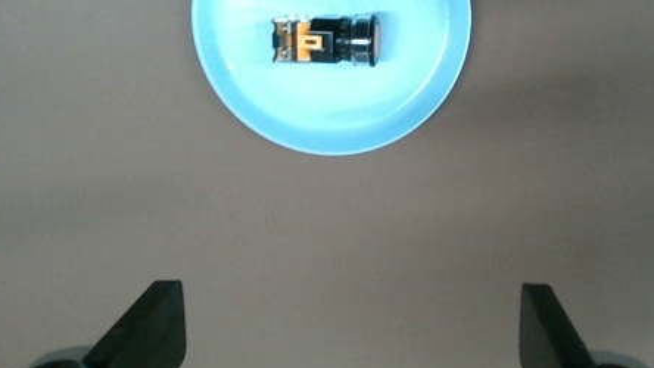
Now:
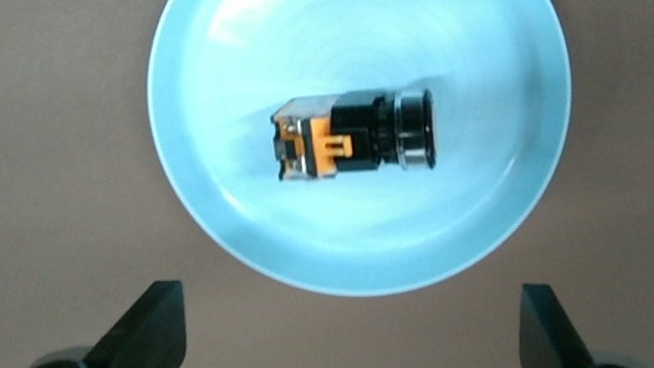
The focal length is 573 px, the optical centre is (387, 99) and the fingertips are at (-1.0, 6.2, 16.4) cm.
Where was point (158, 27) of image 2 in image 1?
out of view
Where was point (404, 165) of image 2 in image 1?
[354, 62]
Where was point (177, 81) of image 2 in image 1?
out of view
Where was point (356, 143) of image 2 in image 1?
[325, 42]
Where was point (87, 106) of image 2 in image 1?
[149, 5]
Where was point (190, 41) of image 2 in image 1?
out of view
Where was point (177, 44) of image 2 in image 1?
out of view
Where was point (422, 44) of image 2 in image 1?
out of view
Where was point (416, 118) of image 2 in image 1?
[364, 31]
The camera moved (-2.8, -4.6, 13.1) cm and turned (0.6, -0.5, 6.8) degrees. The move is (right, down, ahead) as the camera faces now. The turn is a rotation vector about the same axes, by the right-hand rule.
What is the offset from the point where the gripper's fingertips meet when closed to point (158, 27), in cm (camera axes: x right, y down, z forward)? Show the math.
Same point in image 1: out of view, so can't triangulate
Depth ≈ 24.2 cm
Right of the camera = (x - centre x) * depth / focal length = (158 - 387) * 24.2 / 573 = -9.7 cm
Down from the camera = (y - centre y) * depth / focal length = (27 - 99) * 24.2 / 573 = -3.0 cm
From the fingertips = (right, down, depth) - fingertips = (-9.7, -3.0, 24.2) - (-1.0, 6.2, 16.4) = (-8.7, -9.2, 7.8) cm
Would closing now pinch that exact spot? no
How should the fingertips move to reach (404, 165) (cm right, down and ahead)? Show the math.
Same point in image 1: (354, 62)
Lens distortion: small
Corrected for the turn = (354, 62) rotated by (-0.6, 0.5, -6.8) degrees = (355, 72)
Disparity in y = 72 - 165 = -93 px
Pixels from centre = 72 - 99 = -27 px
Depth = (focal length * move down - pixels from centre * move ahead) / disparity = (573 * (-4.6) - (-27) * 13.1) / (-93) = (-2635.8 - (-353.7)) / (-93) = -2282.1 / (-93) = 24.5 cm
Right of the camera = (x - centre x) * depth / focal length = (404 - 387) * 24.5 / 573 = 0.7 cm
Down from the camera = (y - centre y) * depth / focal length = (165 - 99) * 24.5 / 573 = 2.8 cm
From the fingertips = (right, down, depth) - fingertips = (0.7, 2.8, 24.5) - (-1.0, 6.2, 16.4) = (1.7, -3.4, 8.1) cm
Would closing now pinch that exact spot? no
